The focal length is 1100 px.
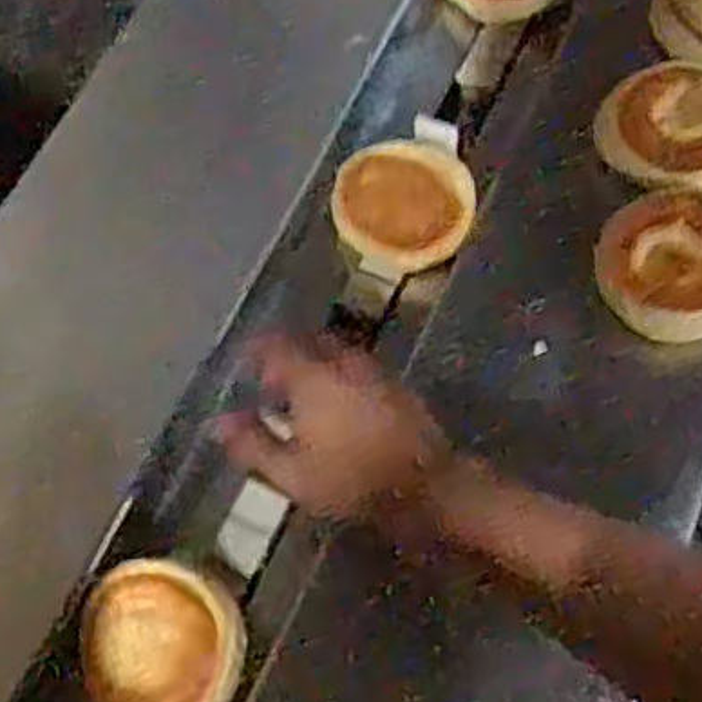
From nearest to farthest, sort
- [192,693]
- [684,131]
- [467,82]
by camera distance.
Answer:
[192,693] < [684,131] < [467,82]

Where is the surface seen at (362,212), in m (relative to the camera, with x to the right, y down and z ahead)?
(0.007, -0.084, 0.660)

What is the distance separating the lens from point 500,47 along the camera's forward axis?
73.9cm

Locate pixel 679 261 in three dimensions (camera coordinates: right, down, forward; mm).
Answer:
(172, -47, 571)

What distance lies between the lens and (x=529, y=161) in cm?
67.2

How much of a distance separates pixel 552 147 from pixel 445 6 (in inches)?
6.18

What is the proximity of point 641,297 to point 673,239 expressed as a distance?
0.035m

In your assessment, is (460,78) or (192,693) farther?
(460,78)

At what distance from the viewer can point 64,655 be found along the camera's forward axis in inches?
22.00

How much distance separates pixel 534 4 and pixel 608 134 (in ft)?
0.481

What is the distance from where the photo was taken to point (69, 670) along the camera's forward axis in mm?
557

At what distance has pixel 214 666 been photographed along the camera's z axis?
1.790ft

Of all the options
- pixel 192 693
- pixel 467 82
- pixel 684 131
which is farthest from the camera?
pixel 467 82

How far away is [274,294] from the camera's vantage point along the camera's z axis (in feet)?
2.049

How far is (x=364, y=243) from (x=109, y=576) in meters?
0.241

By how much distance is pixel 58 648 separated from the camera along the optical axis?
22.03 inches

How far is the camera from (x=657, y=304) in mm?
573

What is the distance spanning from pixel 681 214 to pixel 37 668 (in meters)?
0.402

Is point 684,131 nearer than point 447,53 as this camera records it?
Yes

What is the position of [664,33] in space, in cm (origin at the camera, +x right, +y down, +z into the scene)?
(19.5, -19.7, 67.1)

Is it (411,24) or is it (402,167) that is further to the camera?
(411,24)

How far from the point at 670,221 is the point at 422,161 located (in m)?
0.150

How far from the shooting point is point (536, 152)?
26.35 inches
